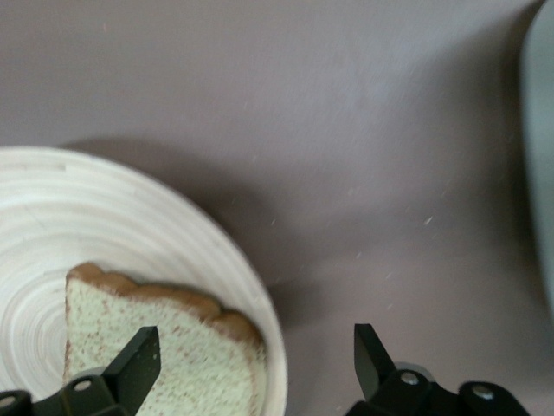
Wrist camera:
Operator: In the direction the gripper is pointing, how far off is the brown crust @ (x=231, y=324)?
A) 0.023 metres
B) 0.067 metres
C) 0.040 metres
Robot: C) 0.040 metres
Operator: Give the end-effector-frame move to the plate @ (x=74, y=208), all three parts.
A) left: 0.119 metres, then up: 0.055 metres, then forward: 0.054 metres
B) right: 0.119 metres, then down: 0.055 metres, then forward: 0.054 metres
C) left: 0.119 metres, then down: 0.055 metres, then forward: 0.054 metres
D) right: 0.119 metres, then up: 0.055 metres, then forward: 0.054 metres
Robot: A) left: 0.119 metres, then up: 0.055 metres, then forward: 0.054 metres
Operator: How far off is the bread from the fingertips in each gripper direction?
A) left: 0.030 metres, then down: 0.048 metres, then forward: 0.040 metres
B) right: 0.030 metres, then up: 0.048 metres, then forward: 0.040 metres
C) right: 0.030 metres, then down: 0.048 metres, then forward: 0.040 metres
D) left: 0.030 metres, then up: 0.048 metres, then forward: 0.040 metres
Robot: A) left: 0.030 metres, then down: 0.048 metres, then forward: 0.040 metres
